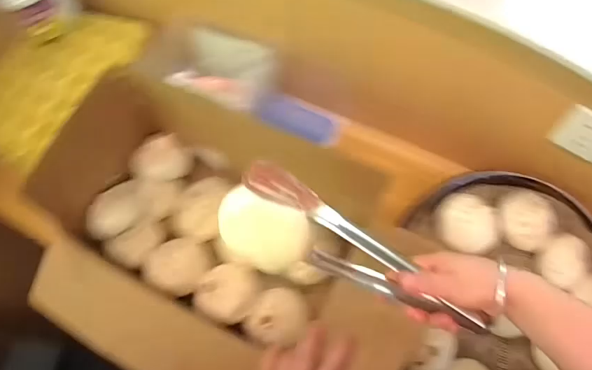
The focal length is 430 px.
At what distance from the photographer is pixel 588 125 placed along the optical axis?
1.524 feet

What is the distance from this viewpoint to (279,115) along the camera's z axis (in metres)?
0.66

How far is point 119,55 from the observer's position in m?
0.63

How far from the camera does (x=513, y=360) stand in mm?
501

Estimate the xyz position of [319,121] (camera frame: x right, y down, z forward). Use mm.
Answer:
(38, -102, 683)

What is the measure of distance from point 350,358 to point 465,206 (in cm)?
27.4

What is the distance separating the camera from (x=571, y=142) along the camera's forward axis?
1.639 feet

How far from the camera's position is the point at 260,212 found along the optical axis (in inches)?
13.73

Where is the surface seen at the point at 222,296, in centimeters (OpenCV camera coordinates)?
(-9.6, 14.2, 53.4)

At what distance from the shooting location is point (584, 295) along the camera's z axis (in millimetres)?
497

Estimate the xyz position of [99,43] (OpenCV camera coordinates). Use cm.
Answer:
(-32.1, -23.6, 62.6)

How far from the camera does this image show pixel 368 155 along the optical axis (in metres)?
0.70

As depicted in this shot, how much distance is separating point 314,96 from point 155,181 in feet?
0.94

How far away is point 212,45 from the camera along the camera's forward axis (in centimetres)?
63.8
